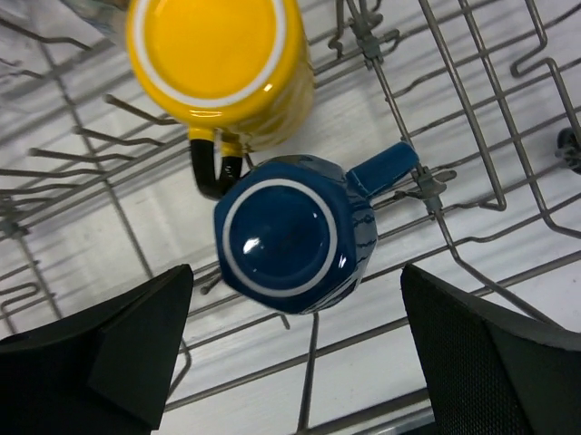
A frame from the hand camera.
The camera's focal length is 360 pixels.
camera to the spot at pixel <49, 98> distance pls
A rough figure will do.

Roughly 30cm from the viewpoint.

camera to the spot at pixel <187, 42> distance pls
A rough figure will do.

Roughly 16cm from the viewpoint.

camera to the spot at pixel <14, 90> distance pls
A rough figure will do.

Roughly 28cm from the viewpoint.

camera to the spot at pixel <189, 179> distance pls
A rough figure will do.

Roughly 30cm from the viewpoint.

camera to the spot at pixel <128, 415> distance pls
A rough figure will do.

Roughly 10cm from the viewpoint.

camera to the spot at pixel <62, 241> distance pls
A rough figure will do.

Roughly 32cm from the viewpoint.

